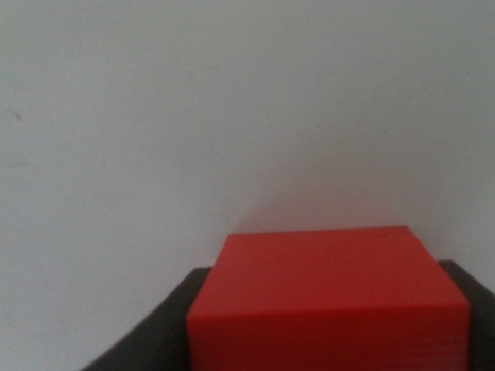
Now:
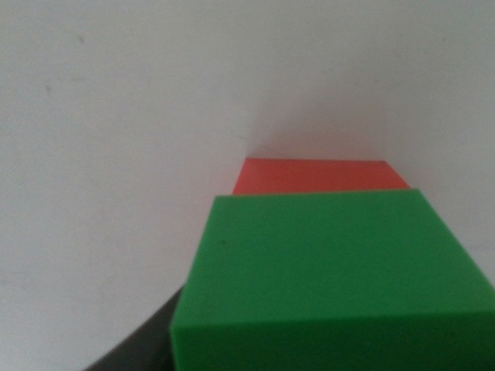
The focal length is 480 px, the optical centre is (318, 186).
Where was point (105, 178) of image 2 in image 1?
[60, 279]
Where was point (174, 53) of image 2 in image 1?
[131, 121]
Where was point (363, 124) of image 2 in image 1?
[372, 185]
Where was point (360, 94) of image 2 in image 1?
[364, 148]
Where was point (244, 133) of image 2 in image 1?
[225, 209]
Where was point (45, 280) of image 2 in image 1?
out of view
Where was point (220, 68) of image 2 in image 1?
[188, 134]
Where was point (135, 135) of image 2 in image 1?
[91, 224]
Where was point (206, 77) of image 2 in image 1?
[172, 145]
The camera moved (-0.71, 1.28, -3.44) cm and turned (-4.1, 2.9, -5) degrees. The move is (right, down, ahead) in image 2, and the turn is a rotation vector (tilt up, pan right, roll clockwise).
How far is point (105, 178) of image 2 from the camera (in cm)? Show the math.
Match in image 1: (60, 279)
Lens distortion: small
Without the rotation = (60, 279) rotated by (4.1, -2.9, 5) degrees = (25, 222)
Disparity in x = 25 - 105 = -80 px
Pixels from centre = 25 - 318 = -293 px
Depth = (focal length × move right - pixels from centre × move ahead) / disparity = (480 × (-0.71) - (-293) × (-3.44)) / (-80) = (-340.8 - 1007.92) / (-80) = -1348.72 / (-80) = 16.9 cm
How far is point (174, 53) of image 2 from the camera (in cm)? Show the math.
Match in image 1: (131, 121)
Lens distortion: small
Without the rotation = (131, 121) rotated by (4.1, -2.9, 5) degrees = (108, 66)
Disparity in x = 108 - 174 = -66 px
Pixels from centre = 108 - 318 = -210 px
Depth = (focal length × move right - pixels from centre × move ahead) / disparity = (480 × (-0.71) - (-210) × (-3.44)) / (-66) = (-340.8 - 722.4) / (-66) = -1063.2 / (-66) = 16.1 cm
